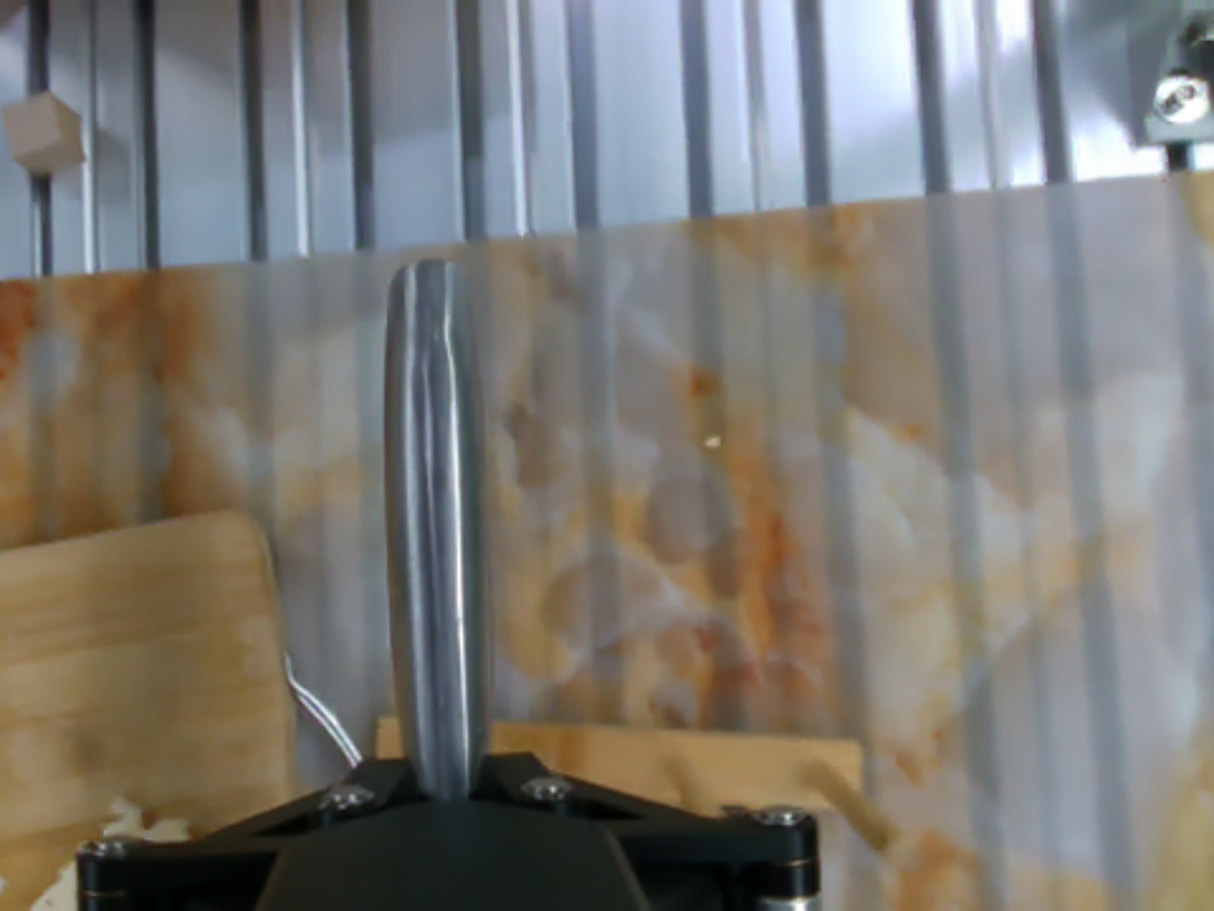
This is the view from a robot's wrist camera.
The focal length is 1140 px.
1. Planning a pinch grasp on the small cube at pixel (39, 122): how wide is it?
About 2.5 cm
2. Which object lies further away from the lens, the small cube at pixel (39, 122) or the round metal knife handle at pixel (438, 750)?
The small cube
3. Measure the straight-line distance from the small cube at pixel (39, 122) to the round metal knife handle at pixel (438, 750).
About 33.8 cm
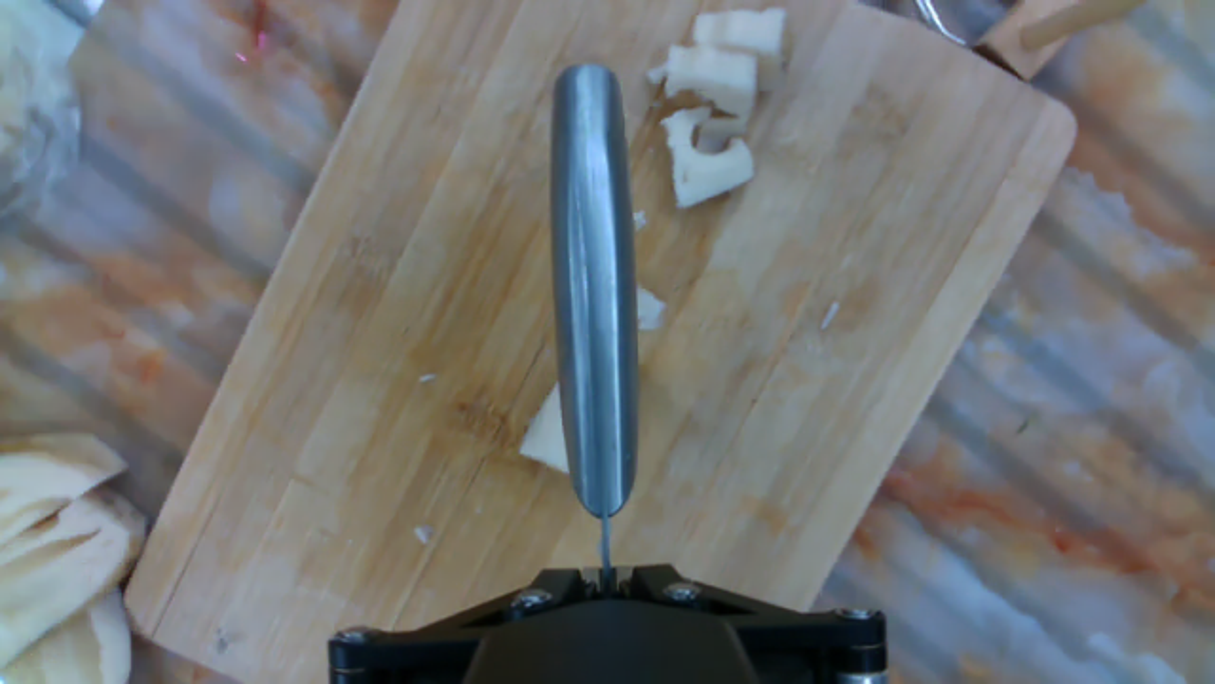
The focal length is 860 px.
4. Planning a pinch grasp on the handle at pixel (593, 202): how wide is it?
About 1.5 cm
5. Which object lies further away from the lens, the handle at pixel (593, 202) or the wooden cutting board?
The wooden cutting board
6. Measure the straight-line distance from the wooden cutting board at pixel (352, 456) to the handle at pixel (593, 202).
About 20.2 cm
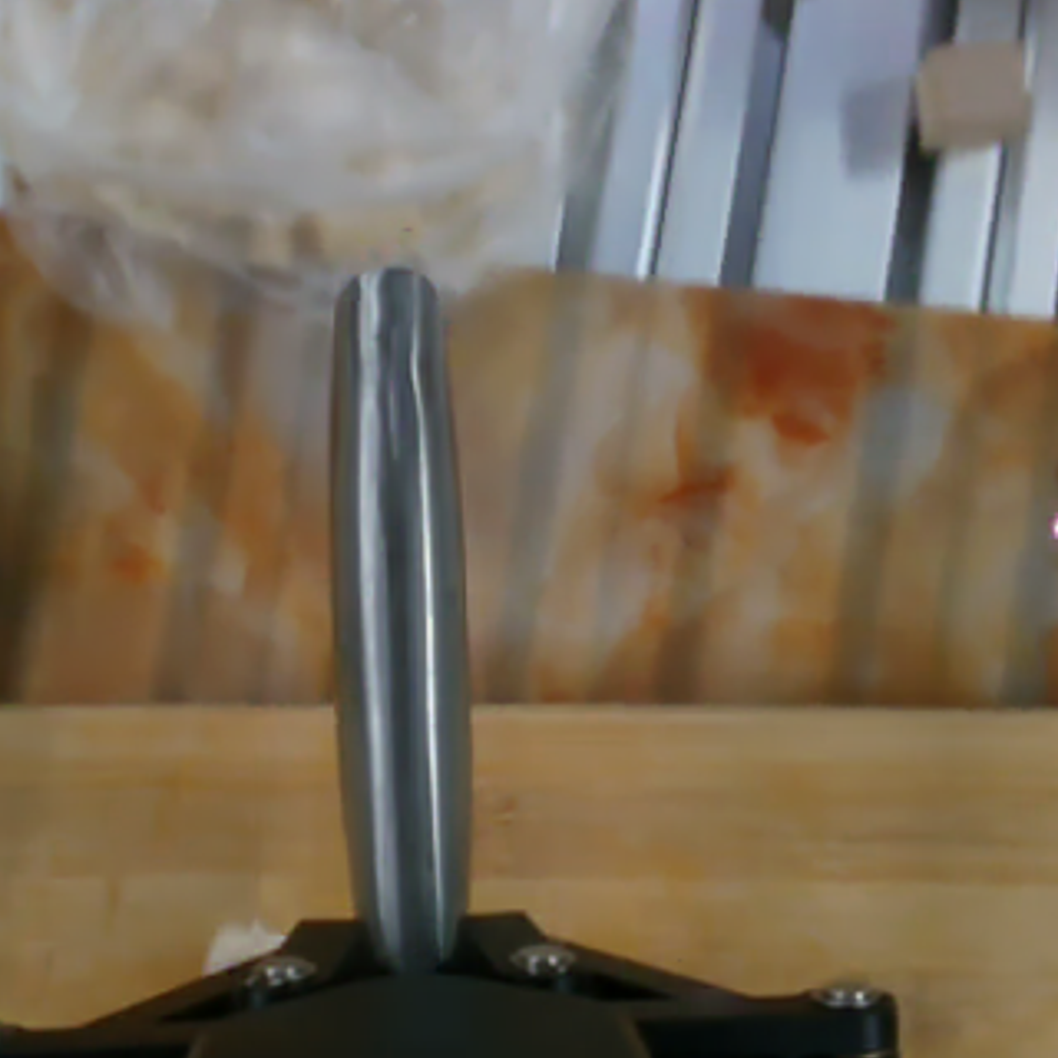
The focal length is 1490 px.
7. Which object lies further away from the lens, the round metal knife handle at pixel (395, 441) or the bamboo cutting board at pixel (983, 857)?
The bamboo cutting board
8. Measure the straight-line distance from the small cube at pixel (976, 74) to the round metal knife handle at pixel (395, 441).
About 25.1 cm
